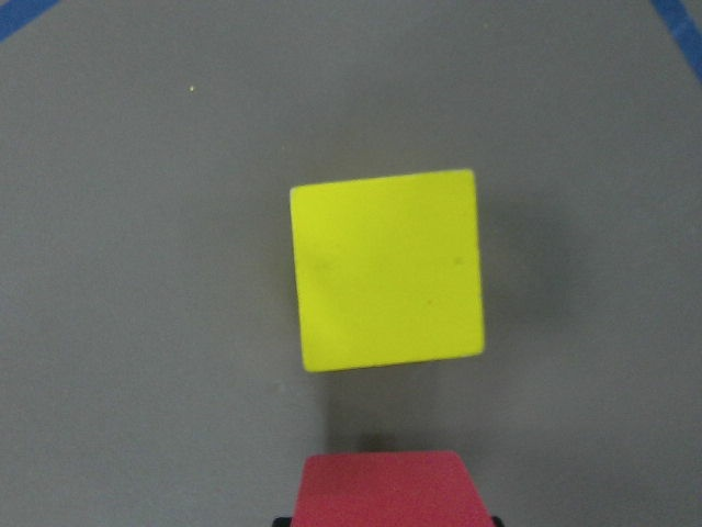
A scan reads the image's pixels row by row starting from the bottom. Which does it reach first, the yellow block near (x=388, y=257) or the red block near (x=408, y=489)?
The red block
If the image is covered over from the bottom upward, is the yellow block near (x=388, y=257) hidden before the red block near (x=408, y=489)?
No
